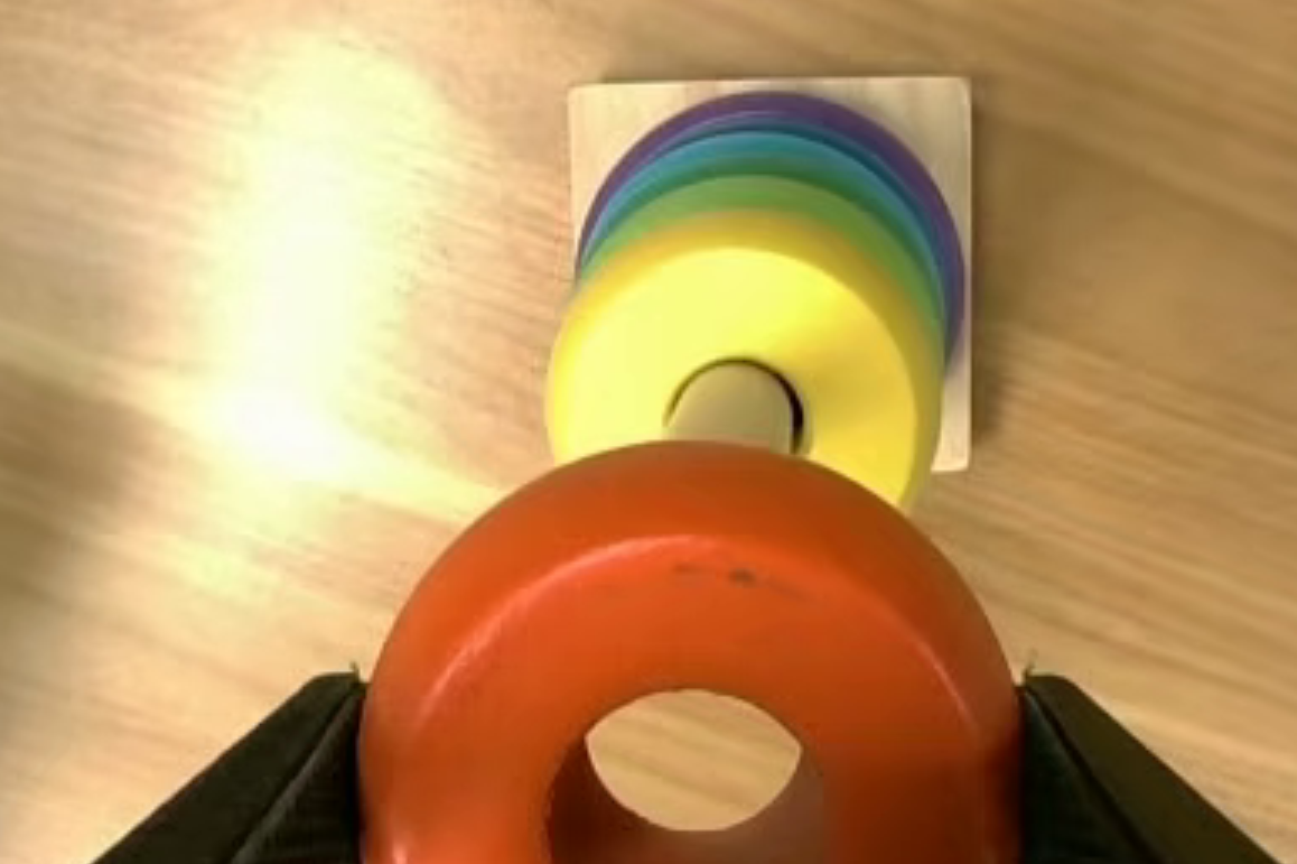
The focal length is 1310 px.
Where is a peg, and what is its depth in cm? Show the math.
Pixel: (734, 411)
Opposite edges: (676, 396), (796, 411)
Size in pixels = √((796 − 676)² + (411 − 396)²) = 121 px
Actual size ≈ 1.4 cm
Depth = focal length × actual size / size in pixels = 1310 × 1.4 / 121 = 15.2 cm
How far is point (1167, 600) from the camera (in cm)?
29.8
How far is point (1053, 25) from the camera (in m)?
0.28
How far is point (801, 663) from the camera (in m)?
0.08
